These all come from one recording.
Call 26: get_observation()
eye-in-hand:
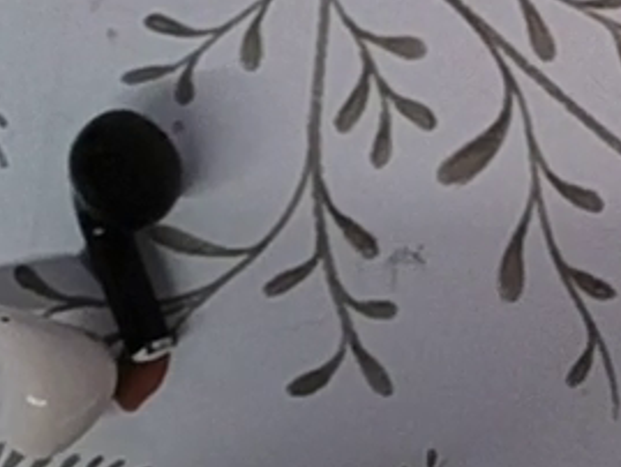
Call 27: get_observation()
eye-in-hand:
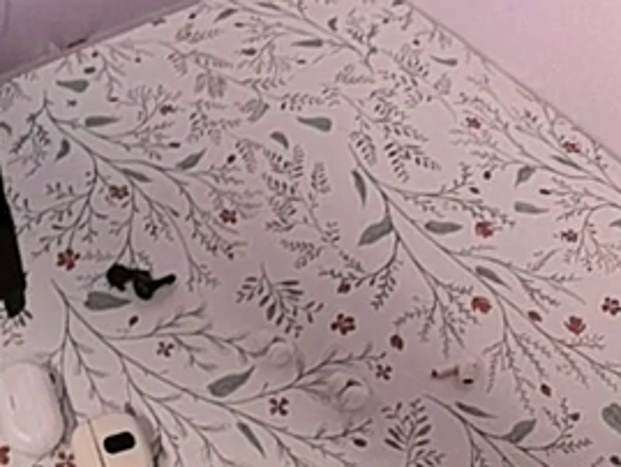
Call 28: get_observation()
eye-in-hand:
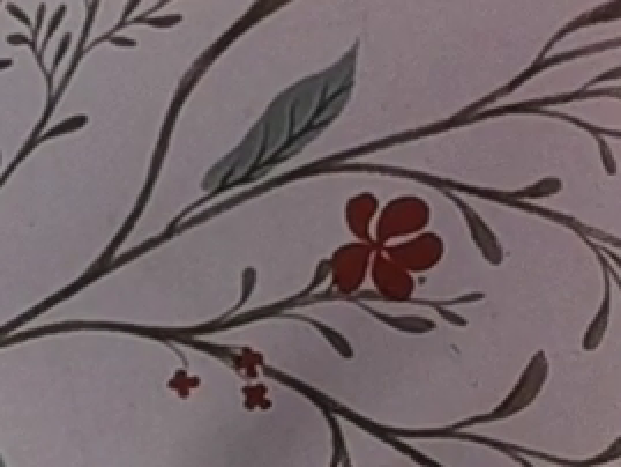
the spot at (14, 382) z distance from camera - 11.2 cm
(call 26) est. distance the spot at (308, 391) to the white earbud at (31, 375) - 3.5 cm
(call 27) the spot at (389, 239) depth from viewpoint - 60.2 cm
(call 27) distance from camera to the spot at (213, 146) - 65.4 cm
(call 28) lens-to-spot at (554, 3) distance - 11.3 cm
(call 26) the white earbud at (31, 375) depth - 9.1 cm
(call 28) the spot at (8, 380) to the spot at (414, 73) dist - 7.6 cm
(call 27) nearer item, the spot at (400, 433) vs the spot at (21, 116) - the spot at (400, 433)
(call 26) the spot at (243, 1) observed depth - 10.6 cm
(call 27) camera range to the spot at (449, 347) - 54.2 cm
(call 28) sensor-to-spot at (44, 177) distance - 11.5 cm
